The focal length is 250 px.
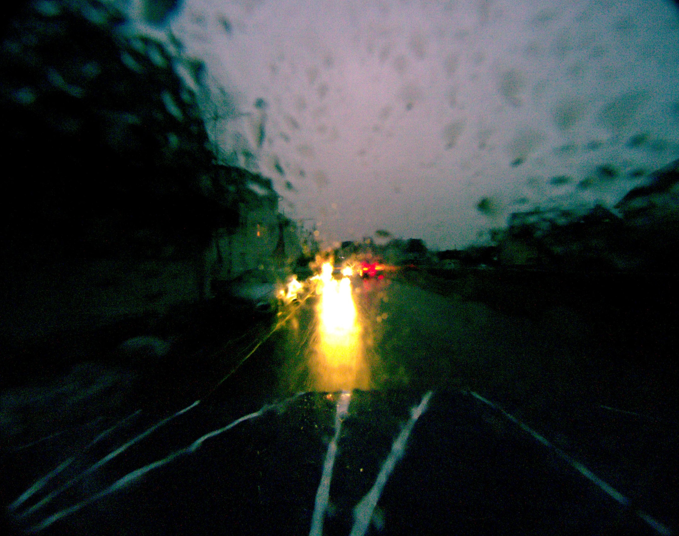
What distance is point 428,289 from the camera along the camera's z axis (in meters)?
13.7

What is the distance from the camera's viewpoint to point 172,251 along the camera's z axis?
335 inches

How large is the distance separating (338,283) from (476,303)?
1298 centimetres

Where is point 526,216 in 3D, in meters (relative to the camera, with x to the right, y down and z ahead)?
(34.90, -9.55, 45.34)

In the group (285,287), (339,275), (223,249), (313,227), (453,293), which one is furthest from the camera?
(313,227)

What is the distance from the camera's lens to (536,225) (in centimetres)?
4226

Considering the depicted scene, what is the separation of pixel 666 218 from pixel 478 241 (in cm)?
1525

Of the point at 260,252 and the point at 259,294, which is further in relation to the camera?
the point at 260,252

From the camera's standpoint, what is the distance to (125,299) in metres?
6.66

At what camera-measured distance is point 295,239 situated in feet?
114

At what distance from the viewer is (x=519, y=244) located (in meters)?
42.4

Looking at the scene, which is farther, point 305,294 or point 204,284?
point 305,294

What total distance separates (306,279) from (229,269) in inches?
201

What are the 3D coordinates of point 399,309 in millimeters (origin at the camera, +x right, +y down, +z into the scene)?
(2161, 1483, 8932)

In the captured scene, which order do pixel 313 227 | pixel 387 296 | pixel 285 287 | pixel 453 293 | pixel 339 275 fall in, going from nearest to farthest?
pixel 285 287
pixel 453 293
pixel 387 296
pixel 339 275
pixel 313 227

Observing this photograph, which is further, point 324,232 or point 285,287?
point 324,232

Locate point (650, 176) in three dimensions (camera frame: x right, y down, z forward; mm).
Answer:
(26527, -7812, 20334)

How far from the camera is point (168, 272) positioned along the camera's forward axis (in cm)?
829

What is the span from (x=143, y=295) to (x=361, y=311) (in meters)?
6.58

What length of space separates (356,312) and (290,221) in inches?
968

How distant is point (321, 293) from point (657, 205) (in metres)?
29.3

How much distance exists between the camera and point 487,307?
822 centimetres

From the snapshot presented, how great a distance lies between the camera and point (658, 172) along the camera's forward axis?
20.0m
